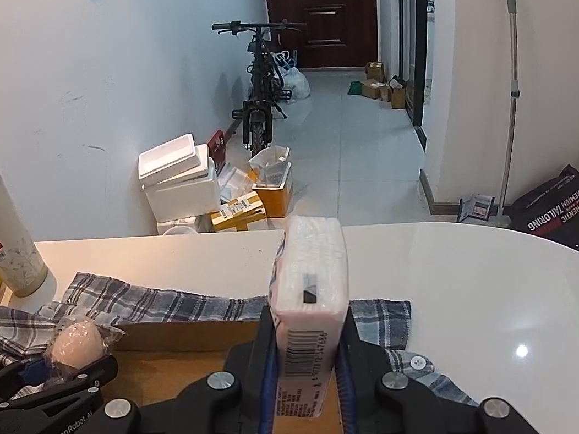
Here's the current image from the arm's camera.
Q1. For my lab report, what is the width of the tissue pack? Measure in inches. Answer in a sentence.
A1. A gripper closing on the tissue pack needs an opening of about 0.8 inches.

